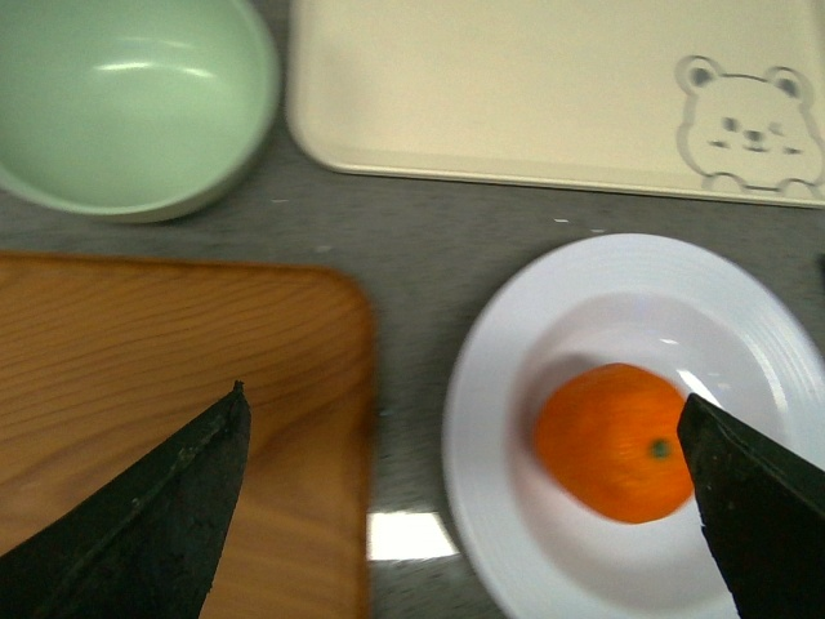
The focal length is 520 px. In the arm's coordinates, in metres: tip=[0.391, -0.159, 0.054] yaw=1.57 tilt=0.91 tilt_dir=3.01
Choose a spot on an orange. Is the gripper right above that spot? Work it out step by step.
Orange: at (606, 439)
Going straight down, the gripper lands at: (370, 474)
Offset right in the image: about 0.091 m
Offset up in the image: about 0.012 m
Image right, in the arm's axes = (cos(yaw), sin(yaw)) = (cos(1.57), sin(1.57)) = (0.001, 1.000)
Image up, in the arm's axes = (-sin(yaw), cos(yaw)) = (-1.000, 0.001)
Move = offset right * image right + offset up * image up = 0.091 * (0.001, 1.000) + 0.012 * (-1.000, 0.001) = (-0.012, 0.091) m
New position = tip + move = (0.391, -0.159) + (-0.012, 0.091) = (0.379, -0.068) m
Length of the move = sqrt((-0.012)^2 + 0.091^2) = 0.092 m
Lined up (within 0.02 m)? 0.092 >= 0.02, so no
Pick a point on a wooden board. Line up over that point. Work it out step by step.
Wooden board: at (121, 348)
Going straight down, the gripper lands at: (370, 474)
Offset right in the image: about -0.122 m
Offset up in the image: about 0.053 m
Image right, in the arm's axes = (cos(yaw), sin(yaw)) = (cos(1.57), sin(1.57)) = (0.001, 1.000)
Image up, in the arm's axes = (-sin(yaw), cos(yaw)) = (-1.000, 0.001)
Move = offset right * image right + offset up * image up = -0.122 * (0.001, 1.000) + 0.053 * (-1.000, 0.001) = (-0.053, -0.122) m
New position = tip + move = (0.391, -0.159) + (-0.053, -0.122) = (0.338, -0.281) m
Length of the move = sqrt((-0.053)^2 + (-0.122)^2) = 0.133 m
Lined up before the move (within 0.02 m)? 0.133 >= 0.02, so no
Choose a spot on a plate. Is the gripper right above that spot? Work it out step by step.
Plate: at (658, 303)
Going straight down, the gripper lands at: (370, 474)
Offset right in the image: about 0.150 m
Offset up in the image: about 0.092 m
Image right, in the arm's axes = (cos(yaw), sin(yaw)) = (cos(1.57), sin(1.57)) = (0.001, 1.000)
Image up, in the arm's axes = (-sin(yaw), cos(yaw)) = (-1.000, 0.001)
Move = offset right * image right + offset up * image up = 0.150 * (0.001, 1.000) + 0.092 * (-1.000, 0.001) = (-0.092, 0.150) m
New position = tip + move = (0.391, -0.159) + (-0.092, 0.150) = (0.299, -0.009) m
Length of the move = sqrt((-0.092)^2 + 0.150^2) = 0.176 m
Lined up (within 0.02 m)? 0.176 >= 0.02, so no
